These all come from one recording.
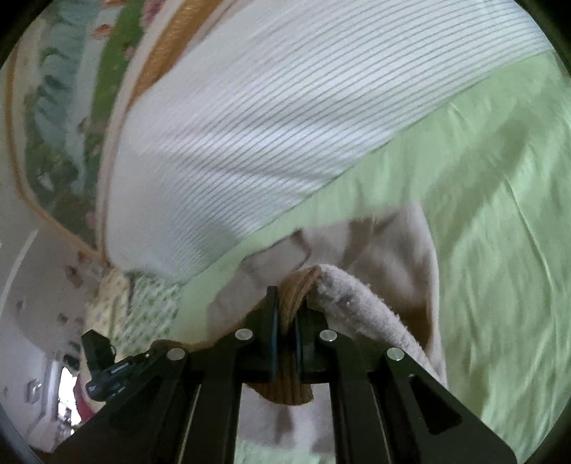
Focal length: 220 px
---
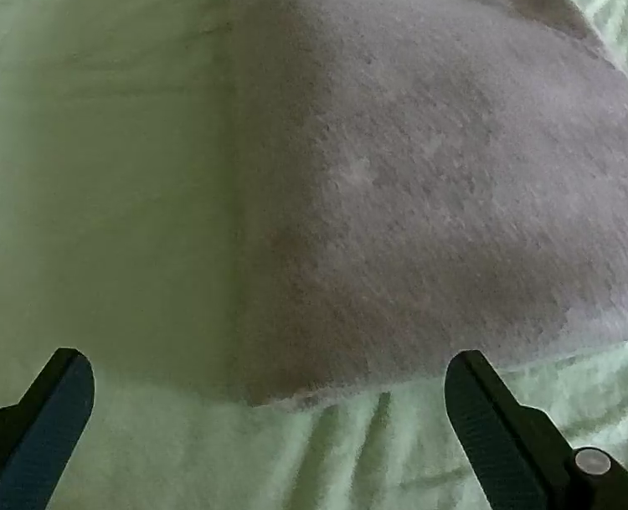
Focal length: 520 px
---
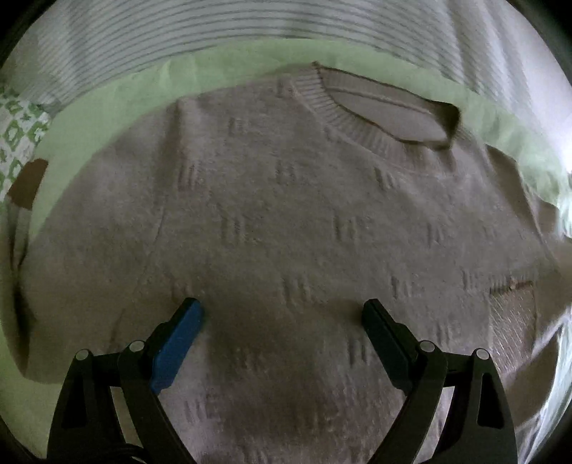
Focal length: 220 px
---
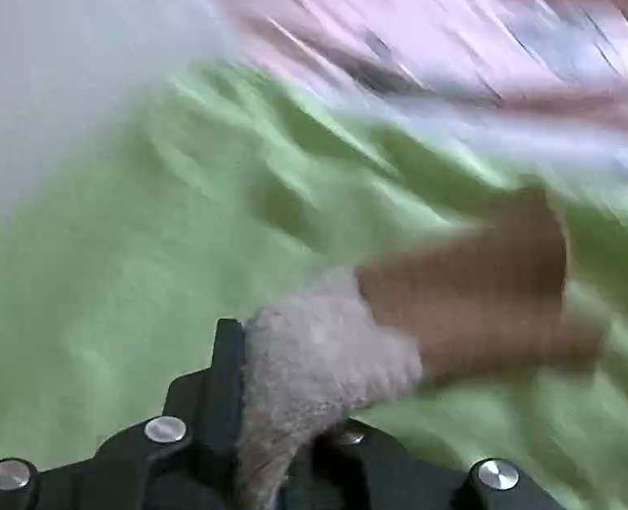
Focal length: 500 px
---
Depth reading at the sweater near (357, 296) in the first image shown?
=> From where the picture was taken, the sweater near (357, 296) in the first image shown is about 0.099 m away.
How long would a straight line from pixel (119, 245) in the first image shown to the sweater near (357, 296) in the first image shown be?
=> As the crow flies, pixel (119, 245) in the first image shown to the sweater near (357, 296) in the first image shown is 0.669 m.
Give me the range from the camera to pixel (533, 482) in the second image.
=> The camera's distance to pixel (533, 482) in the second image comes out to 0.071 m.
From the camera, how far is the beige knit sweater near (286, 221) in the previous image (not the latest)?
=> From where the picture was taken, the beige knit sweater near (286, 221) in the previous image (not the latest) is about 0.131 m away.
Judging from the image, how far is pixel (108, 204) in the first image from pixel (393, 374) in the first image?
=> The vector from pixel (108, 204) in the first image to pixel (393, 374) in the first image has a length of 0.625 m.
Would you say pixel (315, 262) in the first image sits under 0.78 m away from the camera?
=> Yep.
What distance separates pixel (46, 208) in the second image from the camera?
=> Pixel (46, 208) in the second image appears at a camera distance of 0.261 m.
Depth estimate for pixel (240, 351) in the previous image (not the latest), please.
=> By my estimate, pixel (240, 351) in the previous image (not the latest) is 0.106 m from the camera.
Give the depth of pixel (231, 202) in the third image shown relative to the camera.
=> Pixel (231, 202) in the third image shown is at a depth of 0.137 m.
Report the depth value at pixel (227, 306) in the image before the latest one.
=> From the lens, pixel (227, 306) in the image before the latest one is about 0.114 m away.
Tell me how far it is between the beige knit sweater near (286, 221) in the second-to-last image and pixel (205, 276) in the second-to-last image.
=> The direct distance between the beige knit sweater near (286, 221) in the second-to-last image and pixel (205, 276) in the second-to-last image works out to 0.058 m.
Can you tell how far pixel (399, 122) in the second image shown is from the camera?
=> Pixel (399, 122) in the second image shown lies at roughly 0.210 m from the camera.
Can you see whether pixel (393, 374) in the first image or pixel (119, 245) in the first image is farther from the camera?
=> Of pixel (393, 374) in the first image and pixel (119, 245) in the first image, the one sitting further away is pixel (119, 245) in the first image.
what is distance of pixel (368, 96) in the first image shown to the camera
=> The camera depth at pixel (368, 96) in the first image shown is 0.218 m.
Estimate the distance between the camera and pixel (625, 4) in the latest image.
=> Looking through the camera, pixel (625, 4) in the latest image is about 0.838 m away.
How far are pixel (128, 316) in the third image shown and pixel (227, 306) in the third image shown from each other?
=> From pixel (128, 316) in the third image shown to pixel (227, 306) in the third image shown it is 0.074 m.
